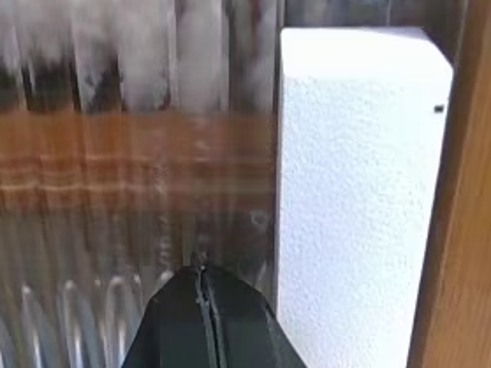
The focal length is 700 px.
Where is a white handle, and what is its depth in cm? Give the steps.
Pixel: (356, 217)
Edge pixels: (277, 227), (428, 231)
Apparent size = sqrt((428 - 277)**2 + (231 - 227)**2) = 151 px
Physical size ~ 1.8 cm
Depth = focal length * physical size / apparent size = 700 * 1.8 / 151 = 8.3 cm
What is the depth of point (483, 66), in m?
0.081
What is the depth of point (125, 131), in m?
0.095
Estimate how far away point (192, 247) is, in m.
0.103
